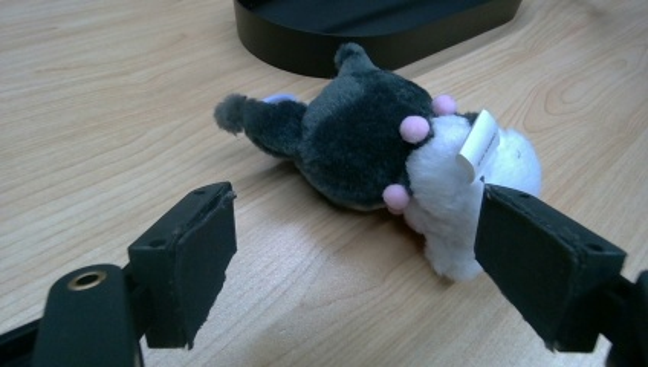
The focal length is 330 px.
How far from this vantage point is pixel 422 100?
0.14 metres

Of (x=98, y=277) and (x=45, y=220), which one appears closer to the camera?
(x=98, y=277)

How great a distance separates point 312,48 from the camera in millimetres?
213

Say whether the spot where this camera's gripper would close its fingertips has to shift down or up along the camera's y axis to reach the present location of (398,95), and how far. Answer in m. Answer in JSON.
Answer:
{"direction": "up", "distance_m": 0.043}

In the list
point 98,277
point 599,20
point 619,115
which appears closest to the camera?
point 98,277

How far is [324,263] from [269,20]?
162 millimetres

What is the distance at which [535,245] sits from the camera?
0.07m

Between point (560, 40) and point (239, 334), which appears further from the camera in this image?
point (560, 40)

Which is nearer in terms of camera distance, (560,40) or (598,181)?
(598,181)

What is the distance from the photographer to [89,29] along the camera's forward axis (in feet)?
0.82

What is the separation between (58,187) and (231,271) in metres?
0.10

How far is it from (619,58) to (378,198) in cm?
28.5

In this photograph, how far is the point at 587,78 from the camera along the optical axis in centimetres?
25.0

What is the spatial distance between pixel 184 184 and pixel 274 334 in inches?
3.33

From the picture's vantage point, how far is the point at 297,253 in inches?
5.54

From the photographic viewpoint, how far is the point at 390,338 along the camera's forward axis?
12.1 cm

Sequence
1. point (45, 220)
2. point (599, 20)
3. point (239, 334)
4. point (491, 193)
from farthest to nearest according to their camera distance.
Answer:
point (599, 20) > point (45, 220) > point (239, 334) > point (491, 193)

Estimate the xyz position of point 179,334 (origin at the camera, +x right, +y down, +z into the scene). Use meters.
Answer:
(-0.030, 0.031, 0.068)

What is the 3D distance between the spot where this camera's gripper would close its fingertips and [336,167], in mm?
25

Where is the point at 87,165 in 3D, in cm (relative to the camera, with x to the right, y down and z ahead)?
(-11.8, -0.9, 16.4)

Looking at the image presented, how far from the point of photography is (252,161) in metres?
0.17

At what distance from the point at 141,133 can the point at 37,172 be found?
0.05m

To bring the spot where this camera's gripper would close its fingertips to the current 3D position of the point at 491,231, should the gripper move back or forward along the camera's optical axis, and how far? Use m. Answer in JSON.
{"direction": "back", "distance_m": 0.028}

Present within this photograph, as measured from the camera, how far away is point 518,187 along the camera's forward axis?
0.11 m

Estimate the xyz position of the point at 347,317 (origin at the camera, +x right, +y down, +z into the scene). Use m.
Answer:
(0.009, 0.050, 0.125)

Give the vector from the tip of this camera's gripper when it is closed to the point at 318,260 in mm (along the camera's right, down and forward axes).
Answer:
(-12, 25, 26)

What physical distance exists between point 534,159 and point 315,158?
0.261ft
